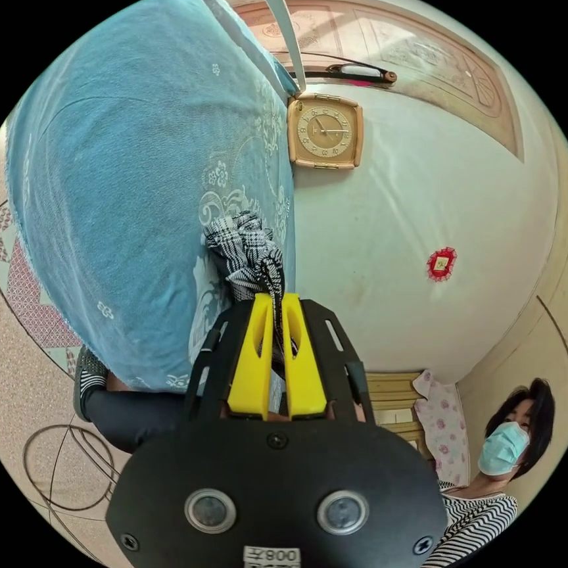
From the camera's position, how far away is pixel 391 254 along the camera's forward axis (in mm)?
1331

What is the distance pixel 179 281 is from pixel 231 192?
23.4cm

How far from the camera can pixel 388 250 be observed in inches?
51.88

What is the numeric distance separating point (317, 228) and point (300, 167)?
453 millimetres

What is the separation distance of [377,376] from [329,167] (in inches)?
98.27

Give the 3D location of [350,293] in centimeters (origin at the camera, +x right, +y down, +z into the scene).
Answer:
(59.1, 7.8, 160.8)

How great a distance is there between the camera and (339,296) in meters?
1.647

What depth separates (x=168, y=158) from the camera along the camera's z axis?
174 mm

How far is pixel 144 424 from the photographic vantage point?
0.791ft

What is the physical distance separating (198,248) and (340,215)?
121.6cm

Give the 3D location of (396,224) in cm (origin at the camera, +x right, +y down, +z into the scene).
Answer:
(82.6, -45.0, 119.9)

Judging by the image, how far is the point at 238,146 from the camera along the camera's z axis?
0.361 meters

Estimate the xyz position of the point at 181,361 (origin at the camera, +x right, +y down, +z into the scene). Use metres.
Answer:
(-0.163, 0.120, 0.252)

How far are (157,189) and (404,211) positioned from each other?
4.770 feet

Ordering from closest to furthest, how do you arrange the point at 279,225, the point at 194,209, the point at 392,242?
1. the point at 194,209
2. the point at 279,225
3. the point at 392,242

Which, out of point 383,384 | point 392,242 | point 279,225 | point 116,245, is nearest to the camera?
point 116,245

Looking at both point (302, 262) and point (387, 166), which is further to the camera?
point (302, 262)

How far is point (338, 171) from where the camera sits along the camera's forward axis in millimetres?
1087

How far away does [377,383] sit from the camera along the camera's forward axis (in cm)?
208.9

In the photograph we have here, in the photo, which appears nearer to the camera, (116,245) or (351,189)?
(116,245)

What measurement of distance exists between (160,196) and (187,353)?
0.224 metres

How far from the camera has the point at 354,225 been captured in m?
1.275

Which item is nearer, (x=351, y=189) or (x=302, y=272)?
(x=351, y=189)
